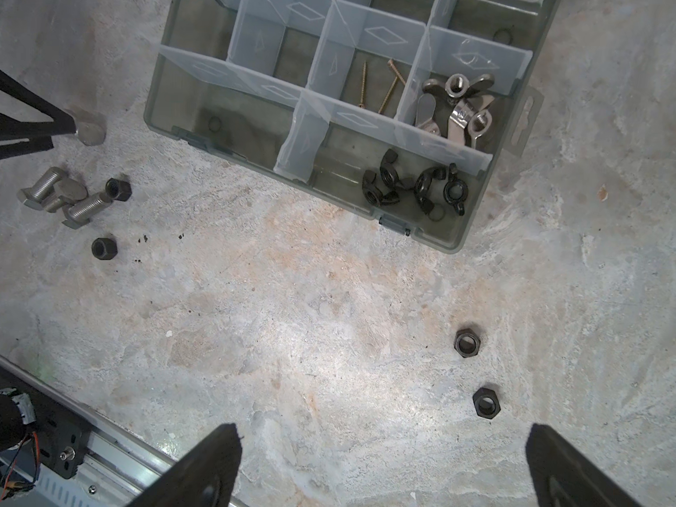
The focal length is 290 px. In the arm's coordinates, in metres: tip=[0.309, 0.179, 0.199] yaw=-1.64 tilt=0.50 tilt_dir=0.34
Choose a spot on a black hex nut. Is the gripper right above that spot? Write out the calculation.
Black hex nut: at (488, 407)
Going straight down, the gripper lands at: (419, 328)
Offset right in the image ≈ 0.060 m
Offset up in the image ≈ -0.063 m
Image right, in the arm's axes = (cos(yaw), sin(yaw)) = (cos(-1.64), sin(-1.64)) = (-0.069, -0.998)
Image up, in the arm's axes = (-sin(yaw), cos(yaw)) = (0.998, -0.069)
Move = offset right * image right + offset up * image up = 0.060 * (-0.069, -0.998) + (-0.063) * (0.998, -0.069) = (-0.067, -0.056) m
Goal = tip + move = (0.309, 0.179) + (-0.067, -0.056) = (0.242, 0.123) m
Length of the move = sqrt((-0.067)^2 + (-0.056)^2) = 0.087 m
Lined up (within 0.02 m)? 0.087 >= 0.02, so no
